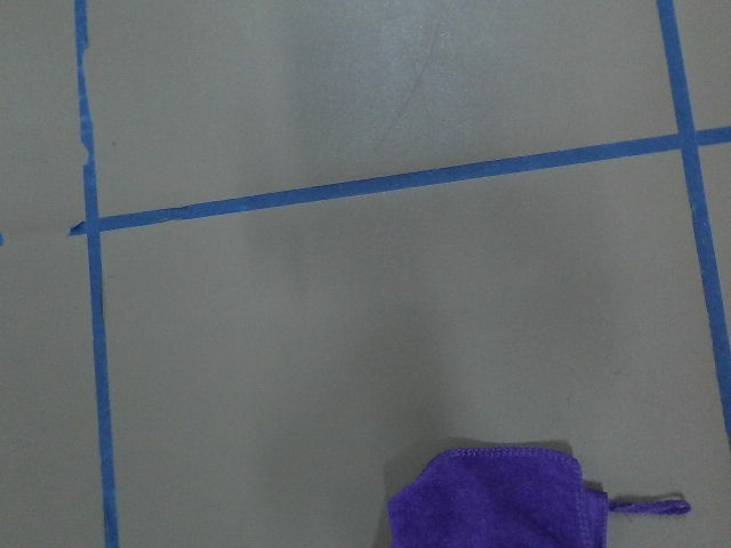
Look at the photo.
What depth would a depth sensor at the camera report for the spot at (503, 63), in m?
Approximately 0.346 m.

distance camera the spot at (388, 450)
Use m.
0.341 m.

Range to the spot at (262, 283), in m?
0.359 m from the camera.

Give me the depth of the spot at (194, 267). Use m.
The depth is 0.365 m.

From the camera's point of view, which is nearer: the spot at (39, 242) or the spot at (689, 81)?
That would be the spot at (689, 81).

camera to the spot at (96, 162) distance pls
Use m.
I'd say 0.380 m.

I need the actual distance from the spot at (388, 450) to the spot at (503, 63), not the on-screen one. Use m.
My estimate is 0.263 m.

